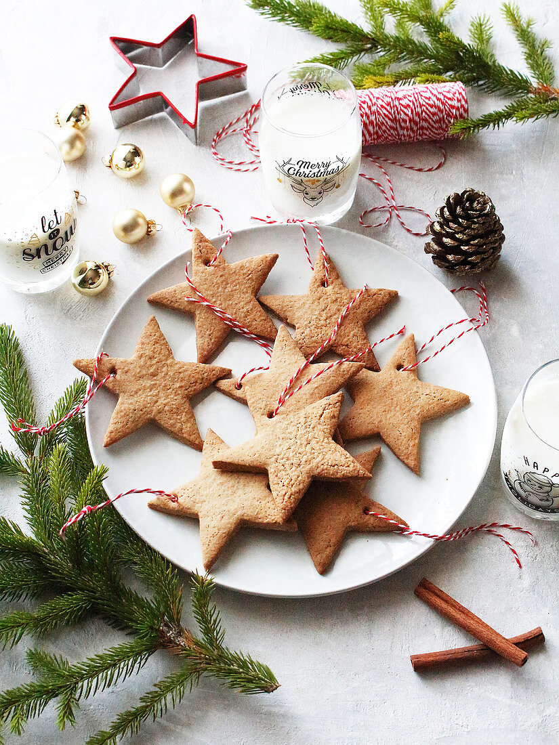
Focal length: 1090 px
lens-to-spot at (284, 433) distance (inches): 25.9
sensor-to-round ceramic plate near (236, 425) distance (inches): 27.5
the gingerbread star cookie near (295, 452) camera distance (inches): 25.6
